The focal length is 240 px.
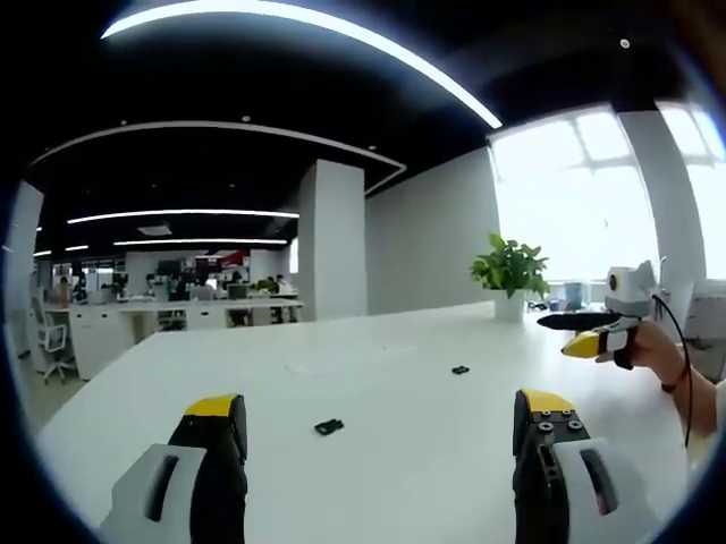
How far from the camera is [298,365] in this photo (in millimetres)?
426

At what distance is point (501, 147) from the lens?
79.64 inches

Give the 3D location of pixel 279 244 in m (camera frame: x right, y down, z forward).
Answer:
(-2.101, -0.879, 5.070)

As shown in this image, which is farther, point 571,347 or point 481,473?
point 571,347

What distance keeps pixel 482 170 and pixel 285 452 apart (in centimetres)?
281.9

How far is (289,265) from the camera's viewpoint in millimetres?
4847

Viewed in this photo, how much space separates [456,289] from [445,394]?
242.9 centimetres

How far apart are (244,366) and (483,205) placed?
8.394ft

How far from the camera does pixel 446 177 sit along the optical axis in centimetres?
267.1

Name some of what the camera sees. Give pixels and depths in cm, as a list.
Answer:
- potted plant [511,272]: 81.3 cm
- white table [410,453]: 17.6 cm

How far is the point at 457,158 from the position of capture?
2.508m

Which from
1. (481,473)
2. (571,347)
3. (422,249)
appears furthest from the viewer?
(422,249)

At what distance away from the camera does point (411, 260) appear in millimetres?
3179

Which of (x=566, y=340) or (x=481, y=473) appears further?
(x=566, y=340)

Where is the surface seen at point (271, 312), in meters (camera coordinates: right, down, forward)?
(-1.573, 0.448, 3.479)

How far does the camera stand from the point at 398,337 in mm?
653

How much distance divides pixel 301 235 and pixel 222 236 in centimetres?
313.0

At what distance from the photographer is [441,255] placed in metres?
2.756
